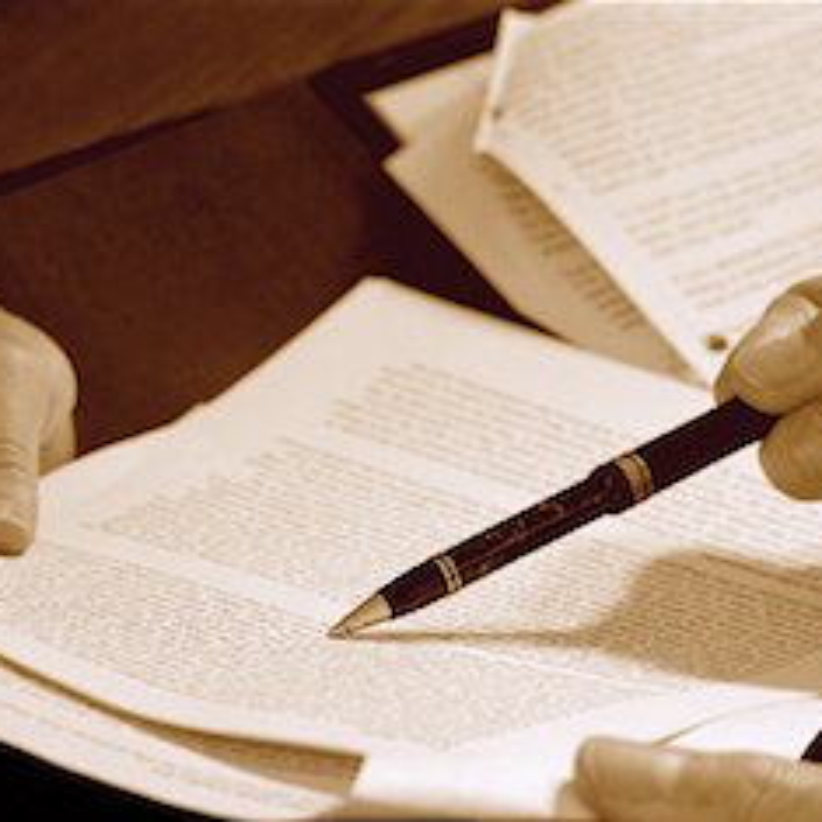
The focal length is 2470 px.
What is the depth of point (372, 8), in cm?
72.0
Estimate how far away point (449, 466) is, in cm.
55.1
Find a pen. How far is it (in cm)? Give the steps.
Pixel: (568, 512)
Endpoints: (330, 634), (764, 414)
Span in pixels = √((764 - 330)² + (634 - 414)²) = 487 px
Physical span ≈ 10.3 cm
Depth = focal length × physical span / span in pixels = 2470 × 10.3 / 487 = 52.2 cm
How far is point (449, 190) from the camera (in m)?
0.65
